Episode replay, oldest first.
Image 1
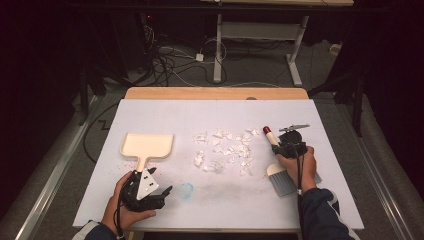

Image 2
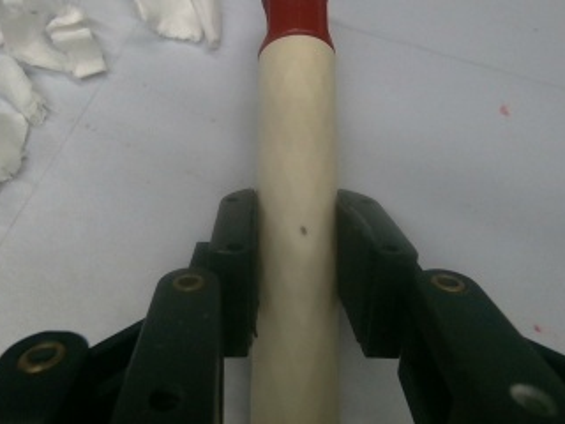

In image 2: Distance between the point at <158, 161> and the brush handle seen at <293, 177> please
5.4 cm

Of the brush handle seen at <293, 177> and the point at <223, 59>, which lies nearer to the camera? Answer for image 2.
The brush handle seen at <293, 177>

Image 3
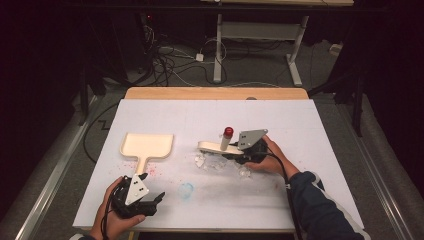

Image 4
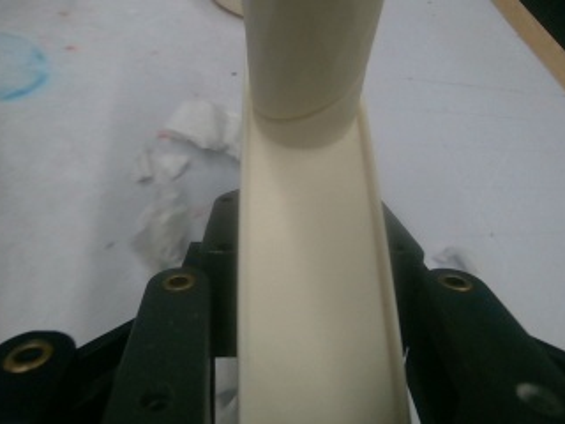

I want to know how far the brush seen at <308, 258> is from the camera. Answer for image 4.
7.9 cm

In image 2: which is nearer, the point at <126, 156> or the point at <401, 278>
The point at <401, 278>

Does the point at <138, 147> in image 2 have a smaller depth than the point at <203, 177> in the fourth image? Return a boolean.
True

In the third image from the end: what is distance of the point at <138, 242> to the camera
11.2 cm

